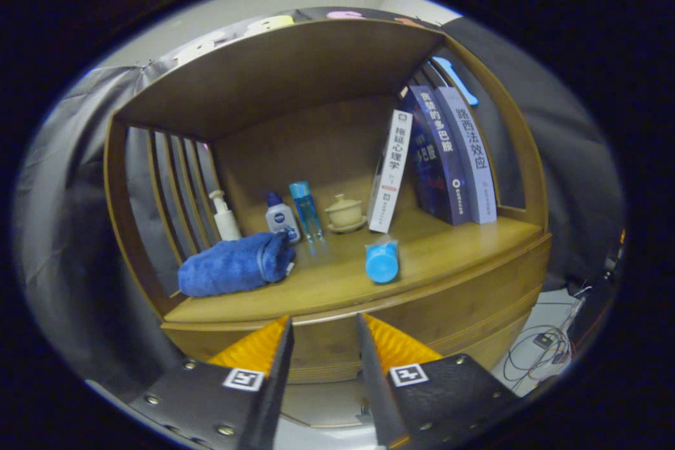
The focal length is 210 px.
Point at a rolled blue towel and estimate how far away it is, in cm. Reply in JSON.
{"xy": [233, 264], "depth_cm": 24.6}
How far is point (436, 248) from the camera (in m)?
0.230
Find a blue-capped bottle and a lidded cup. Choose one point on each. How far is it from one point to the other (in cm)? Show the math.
Blue-capped bottle: at (382, 261), depth ≈ 18.6 cm
Lidded cup: at (345, 212), depth ≈ 40.7 cm
Offset in the image plane ≈ 8.3 cm
Depth offset = 40.7 − 18.6 = 22.1 cm
Total distance = √(offset in the image plane² + depth offset²) = √(8.3² + 22.1²) = 23.6 cm
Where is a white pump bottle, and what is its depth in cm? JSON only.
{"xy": [225, 217], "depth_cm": 41.8}
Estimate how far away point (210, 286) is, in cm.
24.5
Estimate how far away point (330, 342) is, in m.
0.179
